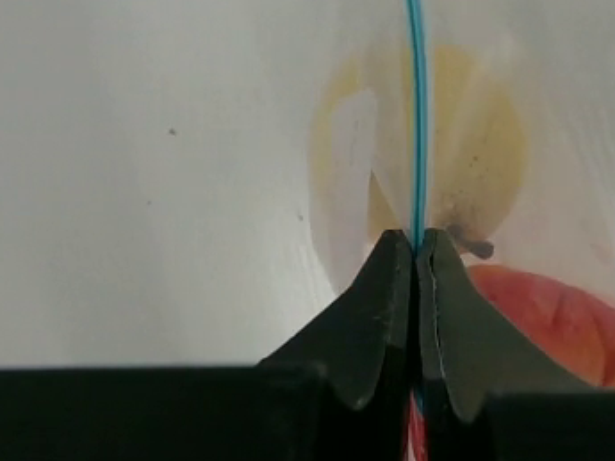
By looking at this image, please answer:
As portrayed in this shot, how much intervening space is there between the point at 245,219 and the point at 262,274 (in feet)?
0.10

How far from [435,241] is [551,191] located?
0.19 meters

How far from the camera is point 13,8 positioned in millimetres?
404

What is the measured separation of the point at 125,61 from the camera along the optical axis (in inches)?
15.03

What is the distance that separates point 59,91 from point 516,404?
40.4 cm

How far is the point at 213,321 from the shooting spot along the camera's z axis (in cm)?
38.6

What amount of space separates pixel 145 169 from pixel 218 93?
60 mm

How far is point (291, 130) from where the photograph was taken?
1.153ft

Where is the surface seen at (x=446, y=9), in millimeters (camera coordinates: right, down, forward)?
(64, -103, 311)

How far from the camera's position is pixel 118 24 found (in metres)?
0.38

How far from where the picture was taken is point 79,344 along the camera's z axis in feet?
1.38

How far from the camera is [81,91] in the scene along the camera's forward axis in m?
0.40

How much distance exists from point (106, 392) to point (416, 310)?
0.229 feet

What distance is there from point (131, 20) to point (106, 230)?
115 millimetres

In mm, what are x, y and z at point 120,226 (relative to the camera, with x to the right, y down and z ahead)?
(-100, -3, 399)

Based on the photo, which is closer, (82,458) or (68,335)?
(82,458)

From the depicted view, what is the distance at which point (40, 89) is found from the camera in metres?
0.41

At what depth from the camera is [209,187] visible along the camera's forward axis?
37.4 cm

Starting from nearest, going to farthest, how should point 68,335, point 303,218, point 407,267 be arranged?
point 407,267
point 303,218
point 68,335

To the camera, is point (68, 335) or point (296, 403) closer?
point (296, 403)

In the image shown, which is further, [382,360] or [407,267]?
[407,267]

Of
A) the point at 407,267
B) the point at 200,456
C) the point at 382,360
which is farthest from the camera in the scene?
the point at 407,267

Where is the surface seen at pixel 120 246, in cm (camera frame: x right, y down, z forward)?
(-10.0, 0.8, 40.1)
